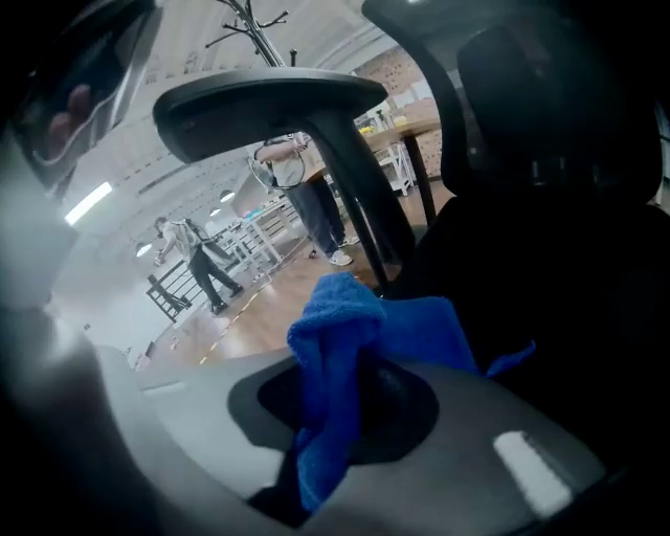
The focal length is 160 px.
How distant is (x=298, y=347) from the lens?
77 millimetres

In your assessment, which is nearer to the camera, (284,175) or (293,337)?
(293,337)

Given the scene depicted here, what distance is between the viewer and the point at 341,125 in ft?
0.42

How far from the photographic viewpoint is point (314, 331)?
0.08m

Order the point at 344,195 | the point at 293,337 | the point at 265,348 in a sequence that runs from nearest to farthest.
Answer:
the point at 293,337 → the point at 344,195 → the point at 265,348

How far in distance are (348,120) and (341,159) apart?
1.71 inches

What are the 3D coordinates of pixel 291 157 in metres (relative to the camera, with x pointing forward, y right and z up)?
(0.895, -0.295, 0.710)

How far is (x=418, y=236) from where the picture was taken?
41.58 inches

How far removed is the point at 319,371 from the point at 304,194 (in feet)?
3.85

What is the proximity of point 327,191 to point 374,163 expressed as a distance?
1.18 m

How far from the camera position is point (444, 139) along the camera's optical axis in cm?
20.3

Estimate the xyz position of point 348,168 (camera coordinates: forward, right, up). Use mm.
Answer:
(148, 12, 102)

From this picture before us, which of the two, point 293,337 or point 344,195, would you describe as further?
point 344,195

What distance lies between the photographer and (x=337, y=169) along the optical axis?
150 millimetres

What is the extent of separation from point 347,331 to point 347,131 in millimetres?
178

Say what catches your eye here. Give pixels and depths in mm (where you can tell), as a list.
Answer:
- armrest (262, 99)
- dark seat (544, 305)
- cloth (340, 334): 86 mm

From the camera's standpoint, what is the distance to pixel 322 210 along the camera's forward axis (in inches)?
46.96

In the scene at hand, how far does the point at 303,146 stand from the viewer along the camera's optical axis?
0.82m
